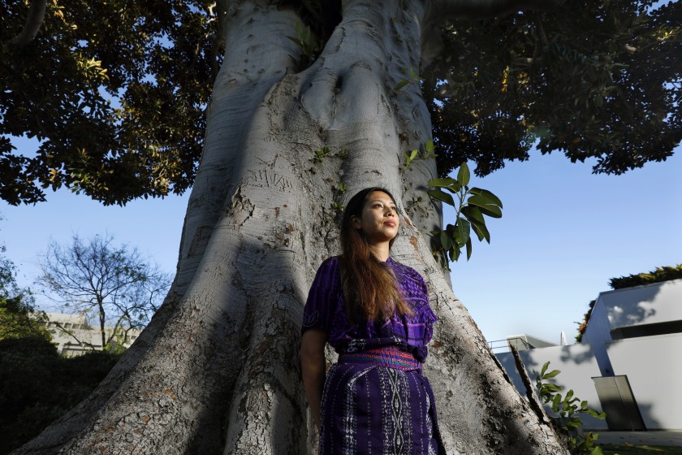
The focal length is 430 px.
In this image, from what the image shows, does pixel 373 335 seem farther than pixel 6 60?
No

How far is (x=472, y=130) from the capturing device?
9.59 metres

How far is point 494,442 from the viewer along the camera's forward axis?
184cm

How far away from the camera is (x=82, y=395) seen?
521 centimetres

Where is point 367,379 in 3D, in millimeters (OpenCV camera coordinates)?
(86, 496, 1416)

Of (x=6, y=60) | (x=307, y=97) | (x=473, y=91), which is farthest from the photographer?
(x=473, y=91)

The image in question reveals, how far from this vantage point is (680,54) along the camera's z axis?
7246mm

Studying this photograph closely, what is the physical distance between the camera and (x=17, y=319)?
17.3m

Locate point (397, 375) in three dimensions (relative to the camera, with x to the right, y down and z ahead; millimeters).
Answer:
(189, 496, 1456)

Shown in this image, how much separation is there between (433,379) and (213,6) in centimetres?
842

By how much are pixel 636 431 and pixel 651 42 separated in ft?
27.2

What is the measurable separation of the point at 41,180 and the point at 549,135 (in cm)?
871

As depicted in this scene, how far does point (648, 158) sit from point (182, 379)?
29.9 ft

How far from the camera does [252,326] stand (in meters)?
2.05

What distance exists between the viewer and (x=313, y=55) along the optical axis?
438cm

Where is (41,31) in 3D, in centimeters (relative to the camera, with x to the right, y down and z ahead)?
(-396, -260, 575)

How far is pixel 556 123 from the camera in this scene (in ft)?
25.1

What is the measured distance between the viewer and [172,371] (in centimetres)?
174

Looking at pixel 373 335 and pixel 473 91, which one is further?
pixel 473 91

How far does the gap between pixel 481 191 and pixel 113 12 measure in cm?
708

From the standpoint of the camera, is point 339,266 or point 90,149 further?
point 90,149

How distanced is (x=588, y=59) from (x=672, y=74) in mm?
2565

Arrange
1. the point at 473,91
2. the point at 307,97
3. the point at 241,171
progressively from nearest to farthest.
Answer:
the point at 241,171 < the point at 307,97 < the point at 473,91
